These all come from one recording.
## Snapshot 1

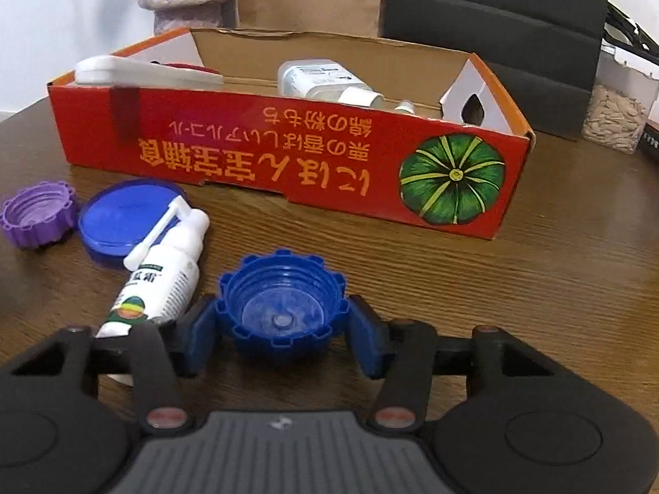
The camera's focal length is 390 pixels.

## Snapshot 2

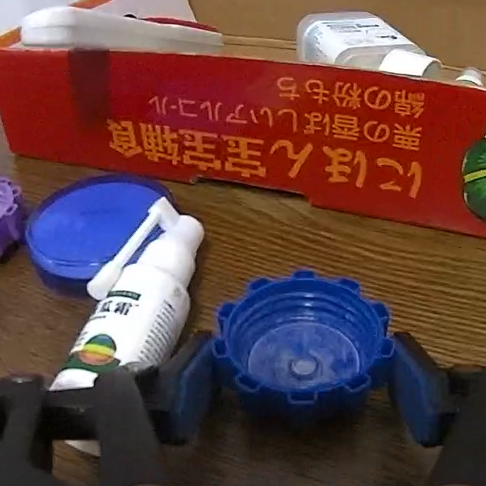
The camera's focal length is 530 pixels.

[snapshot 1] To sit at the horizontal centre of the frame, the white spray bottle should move right.
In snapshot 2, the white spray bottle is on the left.
